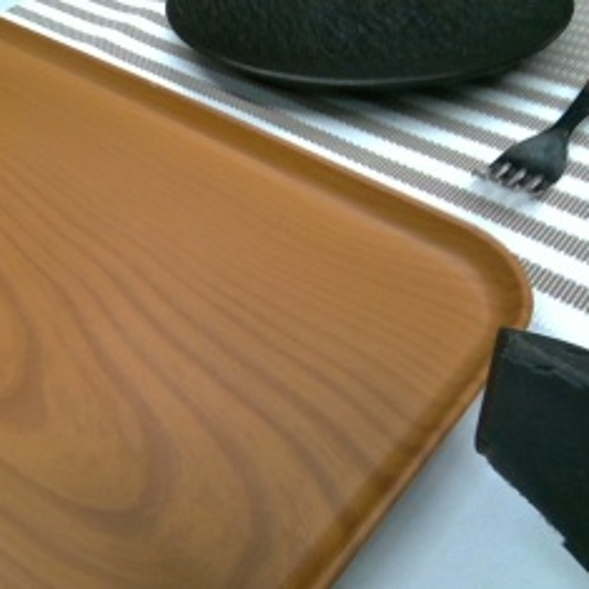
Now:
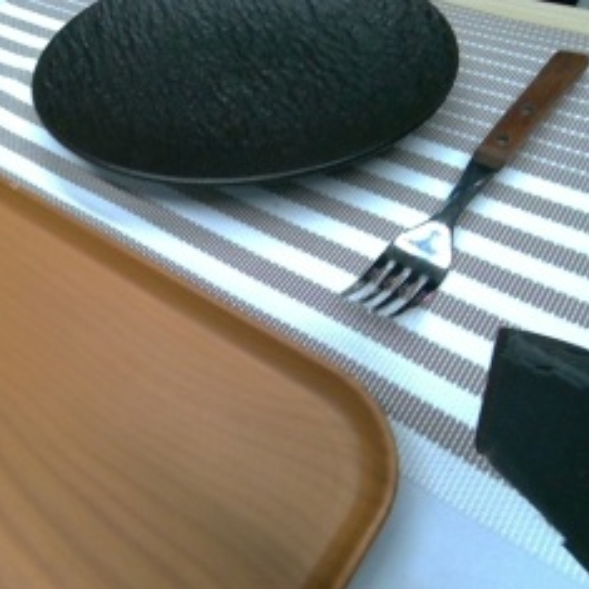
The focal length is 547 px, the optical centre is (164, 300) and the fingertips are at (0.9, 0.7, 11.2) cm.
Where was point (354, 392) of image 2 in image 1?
[485, 243]
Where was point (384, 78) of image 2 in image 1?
[498, 21]
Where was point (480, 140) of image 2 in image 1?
[588, 80]
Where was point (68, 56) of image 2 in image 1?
out of view
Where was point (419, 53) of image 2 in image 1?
[535, 2]
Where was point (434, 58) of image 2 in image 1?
[551, 4]
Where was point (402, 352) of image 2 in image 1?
[521, 231]
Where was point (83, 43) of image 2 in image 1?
out of view
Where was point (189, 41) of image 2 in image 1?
out of view
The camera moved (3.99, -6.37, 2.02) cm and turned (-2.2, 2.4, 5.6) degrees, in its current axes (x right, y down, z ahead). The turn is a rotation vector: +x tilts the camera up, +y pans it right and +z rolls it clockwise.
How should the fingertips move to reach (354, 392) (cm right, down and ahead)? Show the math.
In image 1: (485, 243)
Lens distortion: small
With the camera's turn undone = (485, 243) rotated by (2.2, -2.4, -5.6) degrees = (449, 194)
Disparity in y = 194 - 392 = -198 px
Pixels from centre = 194 - 300 = -106 px
Depth = (focal length * move down - pixels from centre * move ahead) / disparity = (547 * (-6.37) - (-106) * 2.02) / (-198) = (-3484.39 - (-214.12)) / (-198) = -3270.27 / (-198) = 16.5 cm
Right of the camera = (x - centre x) * depth / focal length = (354 - 164) * 16.5 / 547 = 5.7 cm
Down from the camera = (y - centre y) * depth / focal length = (392 - 300) * 16.5 / 547 = 2.8 cm
Offset = (right, down, depth) - fingertips = (5.7, 2.8, 16.5) - (0.9, 0.7, 11.2) = (4.8, 2.1, 5.3) cm
Between the fingers? no
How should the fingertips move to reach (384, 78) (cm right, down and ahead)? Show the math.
In image 1: (498, 21)
Lens distortion: small
With the camera's turn undone = (498, 21) rotated by (2.2, -2.4, -5.6) degrees = (445, -29)
Disparity in y = -29 - 78 = -107 px
Pixels from centre = -29 - 300 = -329 px
Depth = (focal length * move down - pixels from centre * move ahead) / disparity = (547 * (-6.37) - (-329) * 2.02) / (-107) = (-3484.39 - (-664.58)) / (-107) = -2819.81 / (-107) = 26.4 cm
Right of the camera = (x - centre x) * depth / focal length = (384 - 164) * 26.4 / 547 = 10.6 cm
Down from the camera = (y - centre y) * depth / focal length = (78 - 300) * 26.4 / 547 = -10.7 cm
Offset = (right, down, depth) - fingertips = (10.6, -10.7, 26.4) - (0.9, 0.7, 11.2) = (9.7, -11.4, 15.2) cm
Between the fingers? no
